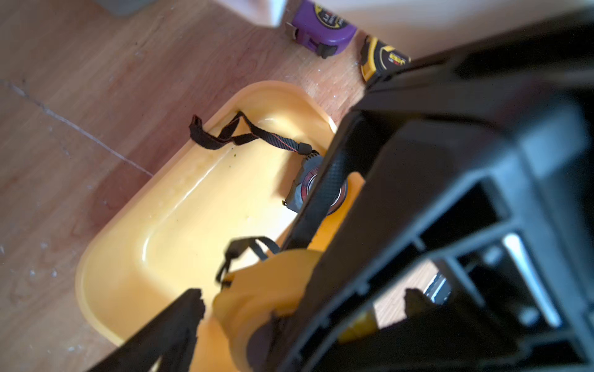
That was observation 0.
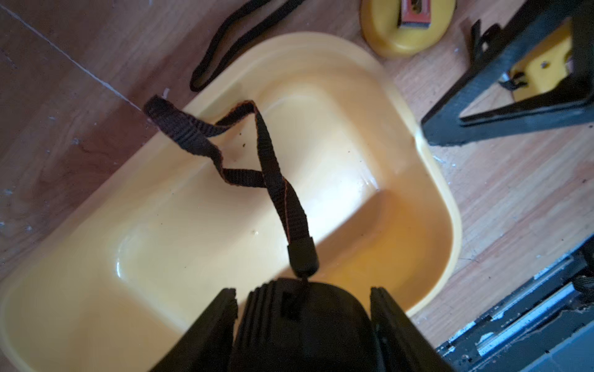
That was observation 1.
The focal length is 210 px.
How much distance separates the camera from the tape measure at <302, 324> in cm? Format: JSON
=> {"result_cm": 6.7}
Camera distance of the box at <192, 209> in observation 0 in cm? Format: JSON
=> {"result_cm": 23.0}
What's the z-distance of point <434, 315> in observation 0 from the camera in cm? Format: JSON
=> {"result_cm": 7.1}
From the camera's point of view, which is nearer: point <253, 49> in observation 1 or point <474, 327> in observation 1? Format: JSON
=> {"result": "point <253, 49> in observation 1"}
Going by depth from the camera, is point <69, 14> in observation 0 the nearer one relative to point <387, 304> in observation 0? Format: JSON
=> {"result": true}
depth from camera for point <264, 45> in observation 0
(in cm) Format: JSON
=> {"result_cm": 24.1}
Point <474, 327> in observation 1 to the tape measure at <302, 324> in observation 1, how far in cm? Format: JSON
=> {"result_cm": 28.5}
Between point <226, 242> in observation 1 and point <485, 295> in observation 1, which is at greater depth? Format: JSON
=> {"result": "point <485, 295> in observation 1"}
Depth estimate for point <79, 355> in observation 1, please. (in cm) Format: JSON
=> {"result_cm": 13.8}
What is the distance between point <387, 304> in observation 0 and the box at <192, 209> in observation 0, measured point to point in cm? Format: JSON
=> {"result_cm": 27.8}
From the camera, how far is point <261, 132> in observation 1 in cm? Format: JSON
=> {"result_cm": 11.4}
